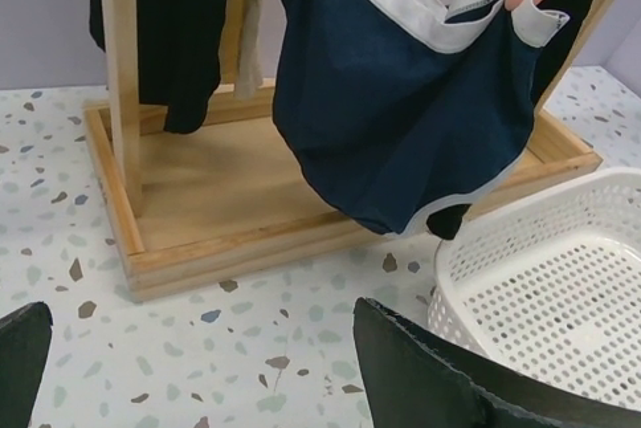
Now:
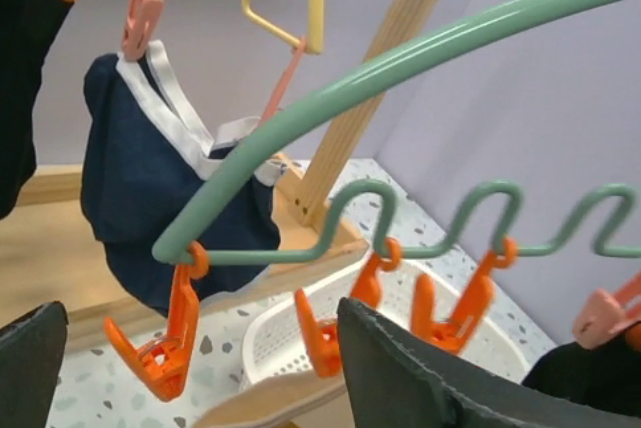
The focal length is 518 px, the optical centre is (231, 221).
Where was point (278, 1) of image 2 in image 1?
out of view
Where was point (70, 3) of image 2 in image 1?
out of view
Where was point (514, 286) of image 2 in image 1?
out of view
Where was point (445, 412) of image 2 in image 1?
on the gripper
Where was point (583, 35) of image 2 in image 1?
out of view
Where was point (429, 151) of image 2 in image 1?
out of view
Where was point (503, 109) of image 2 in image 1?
out of view
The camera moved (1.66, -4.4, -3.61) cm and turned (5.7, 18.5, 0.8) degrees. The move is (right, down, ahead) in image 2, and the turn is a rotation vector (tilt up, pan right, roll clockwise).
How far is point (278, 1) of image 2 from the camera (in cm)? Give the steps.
In image 1: out of view, so can't triangulate
Depth by eye ≈ 72.3 cm
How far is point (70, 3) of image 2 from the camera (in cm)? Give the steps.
In image 1: out of view, so can't triangulate
Depth by eye ≈ 36.9 cm
